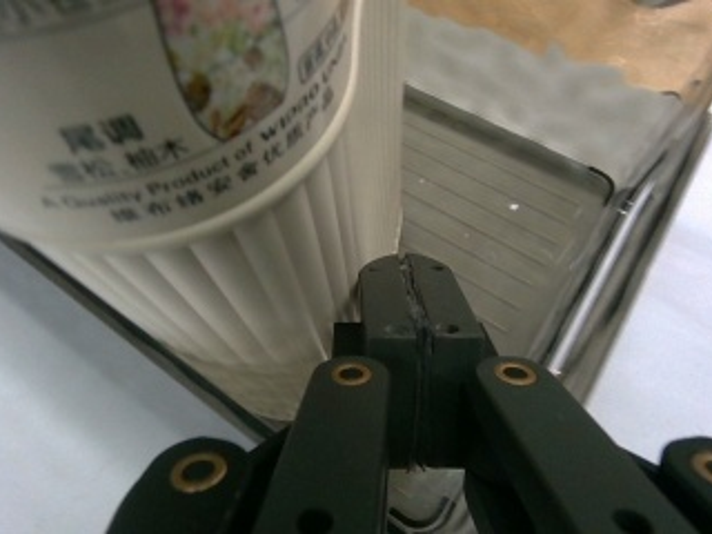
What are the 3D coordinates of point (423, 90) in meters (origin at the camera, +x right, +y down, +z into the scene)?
(0.030, -0.078, 0.211)

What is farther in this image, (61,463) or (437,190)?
(437,190)

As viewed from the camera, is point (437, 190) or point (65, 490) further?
point (437, 190)

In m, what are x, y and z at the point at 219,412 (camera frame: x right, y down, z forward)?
(-0.044, 0.047, 0.156)

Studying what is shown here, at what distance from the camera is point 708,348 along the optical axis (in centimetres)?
15.9

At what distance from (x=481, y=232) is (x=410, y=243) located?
0.027 metres

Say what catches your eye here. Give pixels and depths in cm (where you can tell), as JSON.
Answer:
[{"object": "basket", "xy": [559, 223], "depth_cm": 18.1}, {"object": "white bottle", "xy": [225, 223]}]

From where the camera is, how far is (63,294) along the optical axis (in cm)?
17.7

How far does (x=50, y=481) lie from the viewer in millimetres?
149

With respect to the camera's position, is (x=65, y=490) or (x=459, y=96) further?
(x=459, y=96)

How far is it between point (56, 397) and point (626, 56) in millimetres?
216

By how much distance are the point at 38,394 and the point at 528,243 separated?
0.179 meters

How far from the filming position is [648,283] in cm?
17.0

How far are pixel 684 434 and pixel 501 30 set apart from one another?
0.478 feet

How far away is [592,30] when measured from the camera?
0.494 ft

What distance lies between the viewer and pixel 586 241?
177 millimetres

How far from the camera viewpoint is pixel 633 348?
16.0 cm

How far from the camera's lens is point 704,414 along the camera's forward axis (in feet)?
0.491
